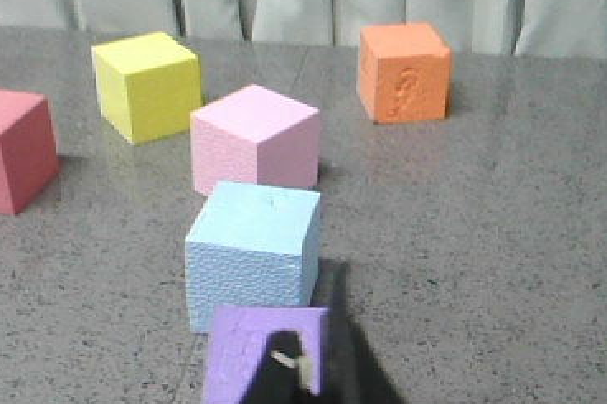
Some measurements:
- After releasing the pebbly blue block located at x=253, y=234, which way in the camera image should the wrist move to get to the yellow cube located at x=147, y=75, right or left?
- Left.
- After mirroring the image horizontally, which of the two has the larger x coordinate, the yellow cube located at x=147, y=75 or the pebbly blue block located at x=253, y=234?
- The yellow cube.
